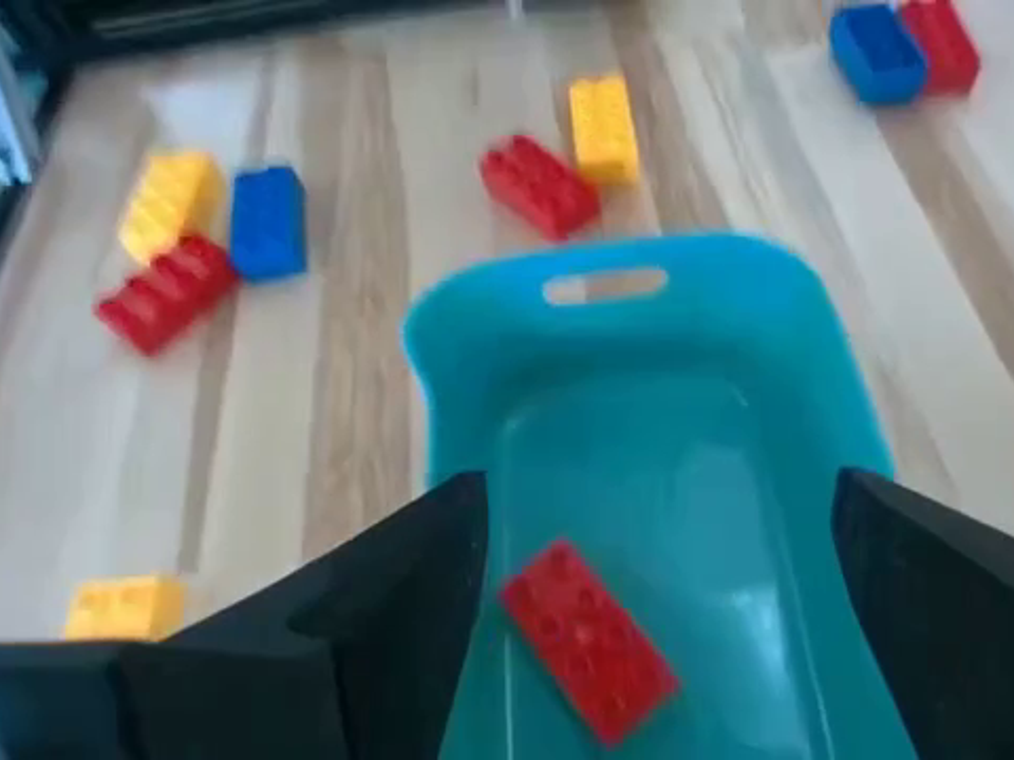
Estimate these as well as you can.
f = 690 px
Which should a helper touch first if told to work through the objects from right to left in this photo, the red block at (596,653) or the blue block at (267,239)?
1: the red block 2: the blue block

1

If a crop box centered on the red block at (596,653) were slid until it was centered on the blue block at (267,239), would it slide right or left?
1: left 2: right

1

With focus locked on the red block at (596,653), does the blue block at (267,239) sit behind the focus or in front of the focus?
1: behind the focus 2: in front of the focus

1

